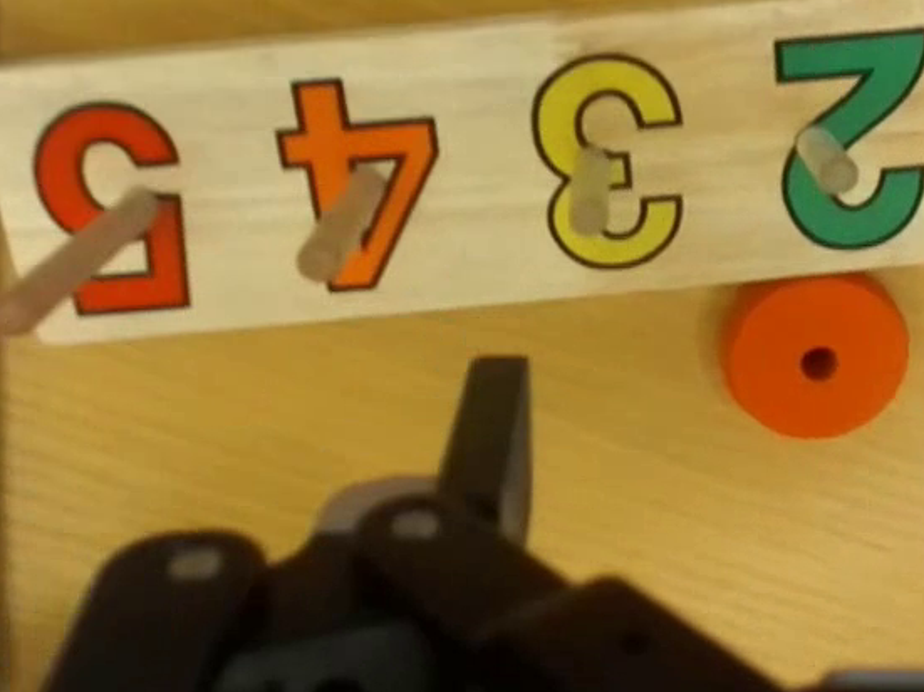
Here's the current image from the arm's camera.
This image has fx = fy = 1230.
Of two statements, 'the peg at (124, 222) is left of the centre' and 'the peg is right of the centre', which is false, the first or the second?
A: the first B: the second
B: the second
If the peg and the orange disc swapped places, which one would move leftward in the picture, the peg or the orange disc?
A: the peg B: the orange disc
B: the orange disc
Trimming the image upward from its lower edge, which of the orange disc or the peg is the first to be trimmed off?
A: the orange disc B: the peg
A: the orange disc
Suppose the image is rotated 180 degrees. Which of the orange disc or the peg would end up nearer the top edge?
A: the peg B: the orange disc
B: the orange disc
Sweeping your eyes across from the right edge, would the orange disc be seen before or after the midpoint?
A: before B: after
A: before
